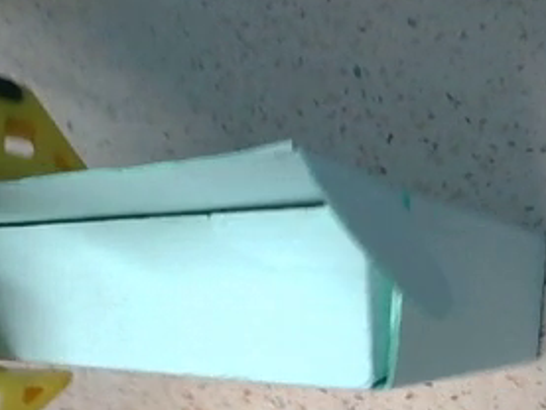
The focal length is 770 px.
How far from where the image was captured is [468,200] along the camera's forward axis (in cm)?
25.7

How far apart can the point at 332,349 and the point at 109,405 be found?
0.207m

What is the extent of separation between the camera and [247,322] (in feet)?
0.566

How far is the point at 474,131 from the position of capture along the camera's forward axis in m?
0.259

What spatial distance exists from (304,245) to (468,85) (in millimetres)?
125

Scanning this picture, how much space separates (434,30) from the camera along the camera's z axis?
272 millimetres

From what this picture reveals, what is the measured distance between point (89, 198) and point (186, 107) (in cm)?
16.2

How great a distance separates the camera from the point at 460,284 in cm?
18.2

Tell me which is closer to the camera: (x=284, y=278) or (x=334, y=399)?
(x=284, y=278)

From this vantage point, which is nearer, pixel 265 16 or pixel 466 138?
pixel 466 138

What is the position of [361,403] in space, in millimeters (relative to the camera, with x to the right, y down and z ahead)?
(32, 70, 270)

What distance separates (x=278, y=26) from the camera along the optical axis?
311 millimetres

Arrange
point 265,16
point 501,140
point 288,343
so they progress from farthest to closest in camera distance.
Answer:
point 265,16 → point 501,140 → point 288,343

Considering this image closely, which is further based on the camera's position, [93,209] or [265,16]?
[265,16]

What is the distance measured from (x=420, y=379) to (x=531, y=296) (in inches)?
3.13

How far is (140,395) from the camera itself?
330 millimetres

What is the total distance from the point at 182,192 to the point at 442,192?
12.7 centimetres

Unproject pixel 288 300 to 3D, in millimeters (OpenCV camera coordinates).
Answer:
(4, 21, 166)

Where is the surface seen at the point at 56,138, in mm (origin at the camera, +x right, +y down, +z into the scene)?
(-64, -19, 233)

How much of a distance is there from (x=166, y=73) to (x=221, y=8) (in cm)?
3.8

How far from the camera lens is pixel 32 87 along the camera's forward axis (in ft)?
1.294

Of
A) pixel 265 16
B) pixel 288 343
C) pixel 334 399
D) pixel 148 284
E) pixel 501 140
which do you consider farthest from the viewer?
pixel 265 16

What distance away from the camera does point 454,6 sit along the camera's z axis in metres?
0.268
